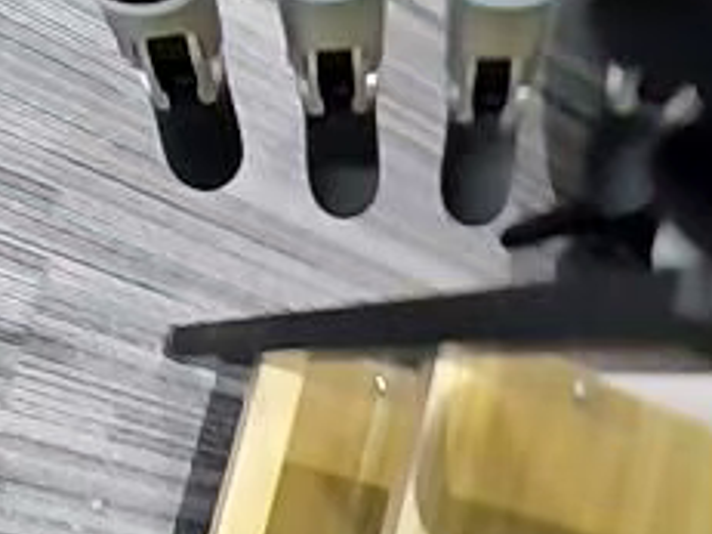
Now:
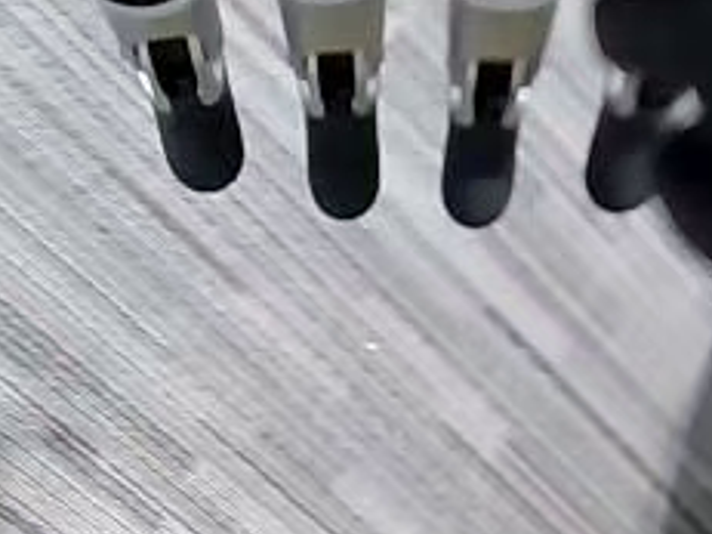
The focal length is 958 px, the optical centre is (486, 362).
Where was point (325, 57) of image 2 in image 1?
on the gripper
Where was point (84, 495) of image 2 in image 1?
out of view
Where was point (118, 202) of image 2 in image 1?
out of view
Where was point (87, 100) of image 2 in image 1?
out of view
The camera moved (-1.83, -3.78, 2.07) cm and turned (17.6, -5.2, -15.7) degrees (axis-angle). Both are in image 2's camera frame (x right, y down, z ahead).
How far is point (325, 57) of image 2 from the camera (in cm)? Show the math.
Same point in image 1: it moves with the camera, so can't triangulate
Depth by eye ≈ 15.7 cm
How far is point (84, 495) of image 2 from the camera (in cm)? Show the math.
Same point in image 1: out of view, so can't triangulate
Depth by eye ≈ 57.5 cm
